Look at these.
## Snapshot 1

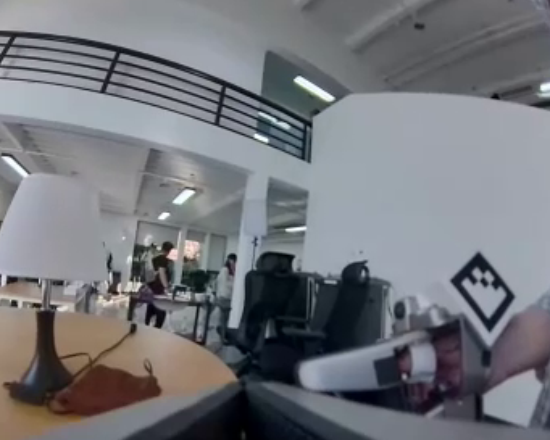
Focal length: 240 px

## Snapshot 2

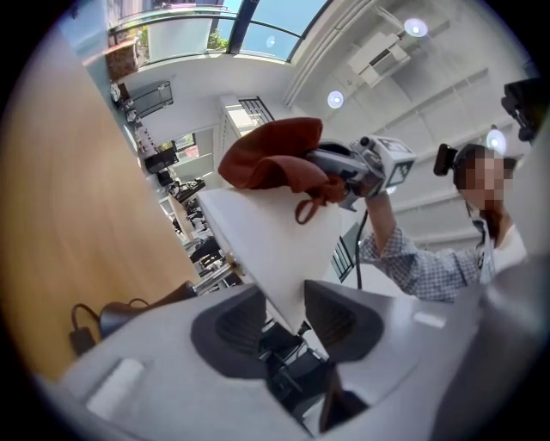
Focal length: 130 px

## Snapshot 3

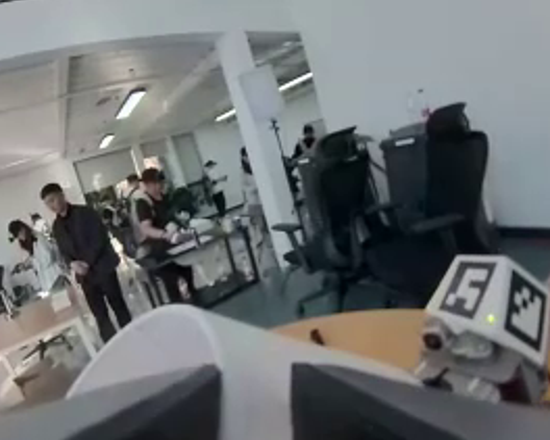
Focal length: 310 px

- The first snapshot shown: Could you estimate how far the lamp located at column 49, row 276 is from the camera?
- about 0.23 meters
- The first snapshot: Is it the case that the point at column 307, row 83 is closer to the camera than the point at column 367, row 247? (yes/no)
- no
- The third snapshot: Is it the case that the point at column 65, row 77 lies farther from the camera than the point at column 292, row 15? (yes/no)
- no
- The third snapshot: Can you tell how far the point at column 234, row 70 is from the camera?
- about 2.61 meters
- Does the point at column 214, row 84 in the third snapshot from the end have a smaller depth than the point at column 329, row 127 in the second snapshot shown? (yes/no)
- yes
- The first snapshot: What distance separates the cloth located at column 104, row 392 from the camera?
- about 0.26 meters
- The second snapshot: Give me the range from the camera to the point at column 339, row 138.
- about 4.20 meters
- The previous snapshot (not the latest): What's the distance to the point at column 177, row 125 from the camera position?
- about 2.47 meters
